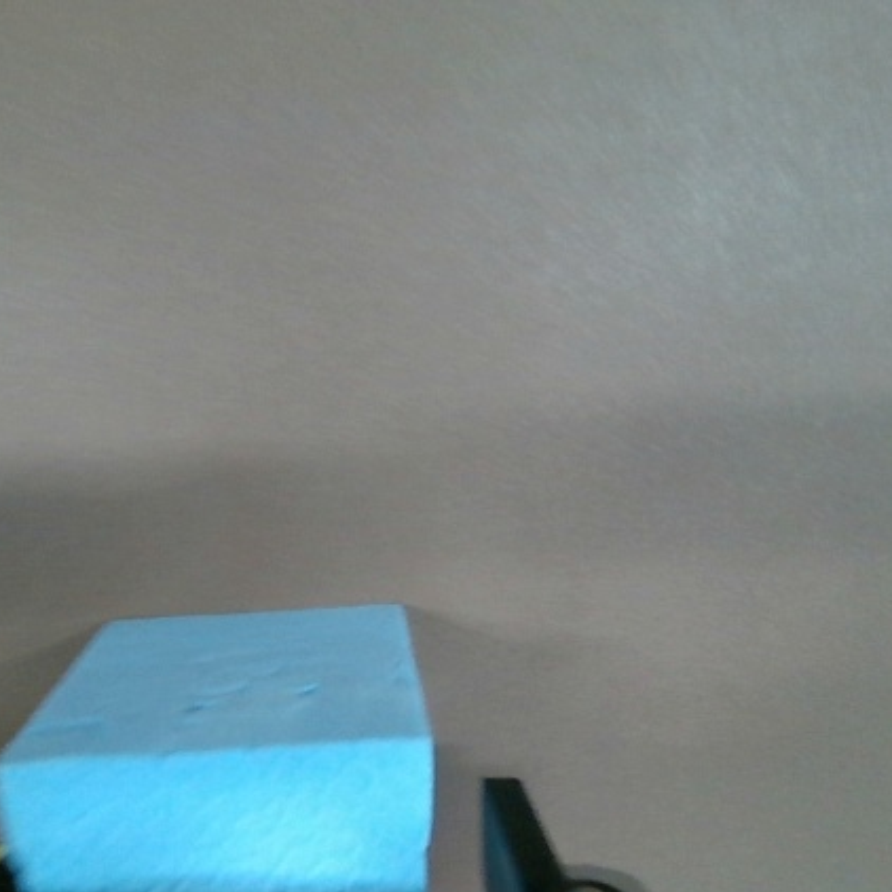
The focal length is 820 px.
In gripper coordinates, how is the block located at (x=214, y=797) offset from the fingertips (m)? 0.007 m left, then 0.029 m up, then 0.054 m back
